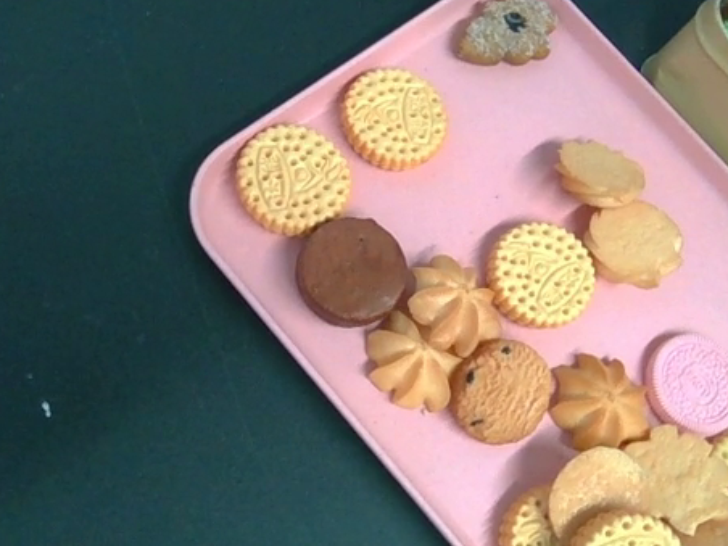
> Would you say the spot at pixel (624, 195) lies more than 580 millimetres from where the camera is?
no
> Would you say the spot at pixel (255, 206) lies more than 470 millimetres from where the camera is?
no
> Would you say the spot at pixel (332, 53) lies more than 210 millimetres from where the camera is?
yes
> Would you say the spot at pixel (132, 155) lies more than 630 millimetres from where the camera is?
no
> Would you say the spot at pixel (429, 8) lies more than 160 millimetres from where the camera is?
yes
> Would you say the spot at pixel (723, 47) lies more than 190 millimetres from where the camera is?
yes
